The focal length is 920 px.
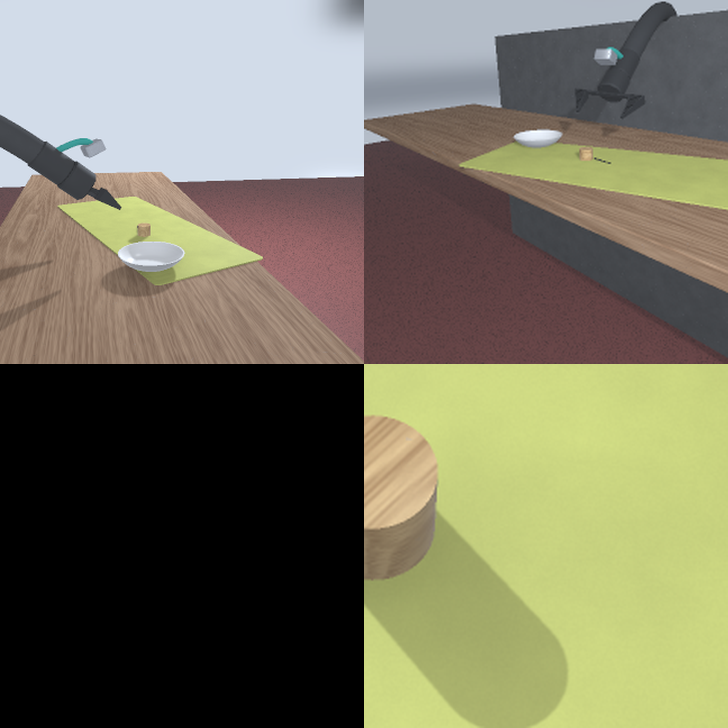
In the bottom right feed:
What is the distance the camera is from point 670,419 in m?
0.255

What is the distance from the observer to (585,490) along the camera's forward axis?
24.0cm

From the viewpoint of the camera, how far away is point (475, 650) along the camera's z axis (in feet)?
0.704

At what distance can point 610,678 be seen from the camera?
0.216 m

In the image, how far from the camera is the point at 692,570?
23.3 cm
